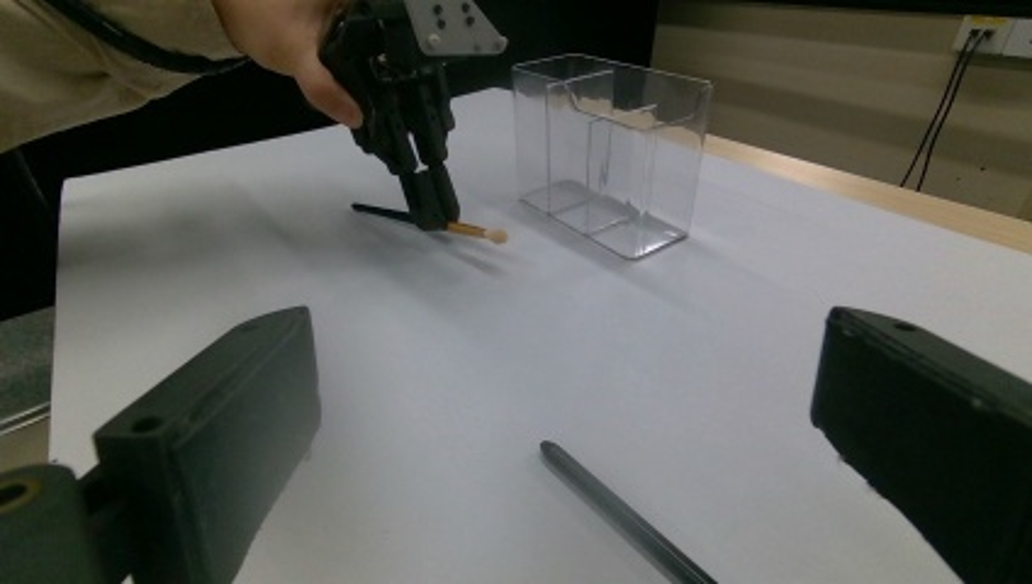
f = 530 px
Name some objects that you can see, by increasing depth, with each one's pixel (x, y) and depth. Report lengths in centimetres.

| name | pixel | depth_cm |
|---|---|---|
| dark gray pen | [655, 546] | 17.8 |
| clear plastic organizer | [609, 152] | 31.1 |

